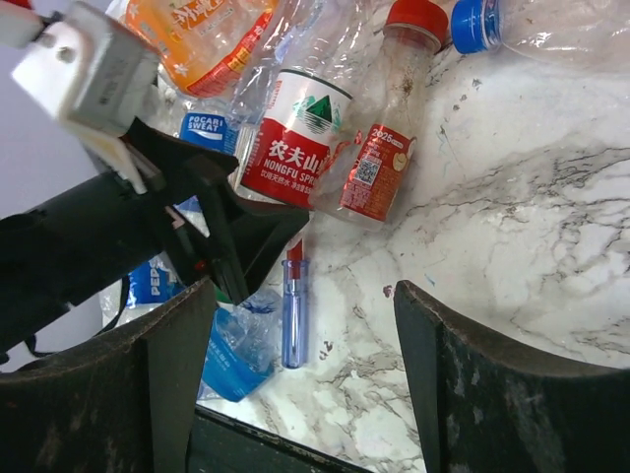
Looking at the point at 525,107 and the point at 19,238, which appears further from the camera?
the point at 525,107

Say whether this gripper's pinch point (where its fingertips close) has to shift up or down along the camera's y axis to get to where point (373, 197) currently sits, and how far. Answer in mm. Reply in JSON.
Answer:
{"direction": "up", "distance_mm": 46}

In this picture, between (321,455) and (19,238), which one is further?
(321,455)

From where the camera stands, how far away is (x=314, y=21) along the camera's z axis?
311 millimetres

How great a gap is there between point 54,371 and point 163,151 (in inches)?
8.67

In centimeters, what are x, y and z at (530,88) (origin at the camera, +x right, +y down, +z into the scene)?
(12.5, -8.9, 22.6)

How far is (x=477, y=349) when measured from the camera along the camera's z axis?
80mm

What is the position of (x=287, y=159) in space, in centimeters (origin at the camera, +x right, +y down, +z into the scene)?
(-2.2, -5.7, 27.7)

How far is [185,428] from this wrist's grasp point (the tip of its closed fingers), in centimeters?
6.1

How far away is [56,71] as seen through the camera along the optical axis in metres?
0.15

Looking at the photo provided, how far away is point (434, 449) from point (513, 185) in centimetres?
18.1

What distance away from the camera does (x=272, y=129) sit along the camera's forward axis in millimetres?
279

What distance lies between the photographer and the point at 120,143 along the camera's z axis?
0.18 meters

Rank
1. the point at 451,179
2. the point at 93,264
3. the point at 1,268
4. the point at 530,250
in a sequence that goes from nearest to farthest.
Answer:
1. the point at 1,268
2. the point at 93,264
3. the point at 530,250
4. the point at 451,179

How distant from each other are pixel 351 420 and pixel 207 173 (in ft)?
0.77

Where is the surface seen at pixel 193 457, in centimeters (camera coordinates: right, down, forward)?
(-15.8, 27.7, 48.5)

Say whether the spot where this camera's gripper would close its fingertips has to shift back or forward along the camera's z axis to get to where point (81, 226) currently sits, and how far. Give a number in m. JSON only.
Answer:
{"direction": "forward", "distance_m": 0.044}

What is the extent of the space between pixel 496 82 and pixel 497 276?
0.397ft

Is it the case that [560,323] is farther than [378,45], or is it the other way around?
[378,45]

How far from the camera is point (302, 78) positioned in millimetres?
272

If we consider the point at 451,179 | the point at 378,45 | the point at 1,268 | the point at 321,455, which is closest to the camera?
the point at 1,268

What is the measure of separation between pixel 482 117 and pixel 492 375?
0.720 feet

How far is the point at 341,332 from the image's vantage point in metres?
0.32

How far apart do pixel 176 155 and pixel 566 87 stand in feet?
0.81

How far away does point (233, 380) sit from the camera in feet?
1.25

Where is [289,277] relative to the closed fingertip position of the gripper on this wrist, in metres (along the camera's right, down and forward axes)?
(-0.019, 0.014, 0.192)

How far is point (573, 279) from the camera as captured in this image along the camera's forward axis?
209mm
